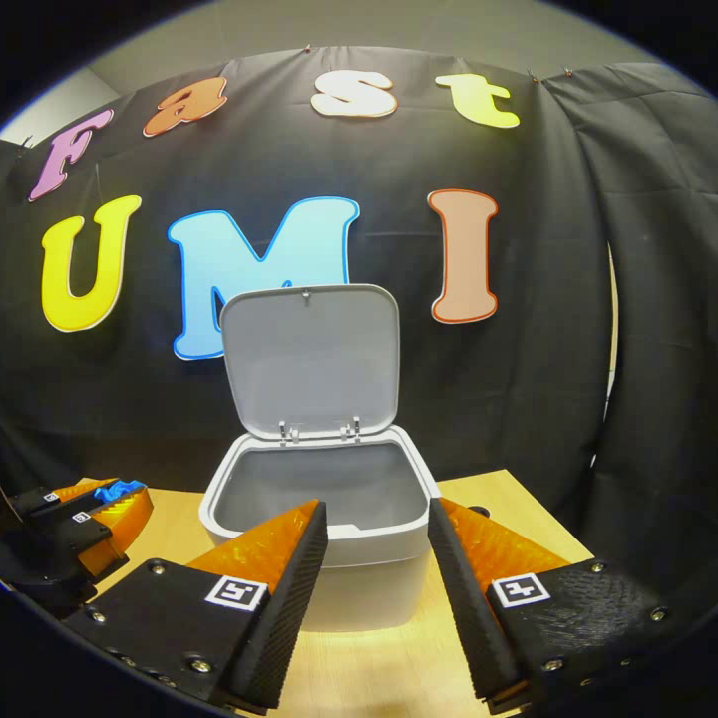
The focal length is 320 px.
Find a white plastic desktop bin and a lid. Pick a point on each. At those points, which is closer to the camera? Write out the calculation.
White plastic desktop bin: pixel (321, 450), depth ≈ 37.3 cm
Lid: pixel (308, 335), depth ≈ 32.6 cm
Comparison: 32.6 < 37.3
Closer to the camera: lid
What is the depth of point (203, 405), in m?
0.528
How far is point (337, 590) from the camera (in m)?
0.235
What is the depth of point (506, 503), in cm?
58.5
